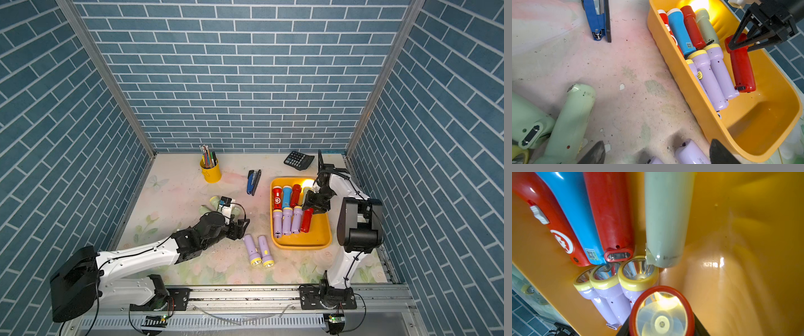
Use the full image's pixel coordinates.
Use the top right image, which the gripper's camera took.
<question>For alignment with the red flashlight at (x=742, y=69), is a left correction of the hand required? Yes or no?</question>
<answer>No</answer>
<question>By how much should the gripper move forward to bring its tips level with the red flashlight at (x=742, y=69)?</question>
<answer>19.2 centimetres.</answer>
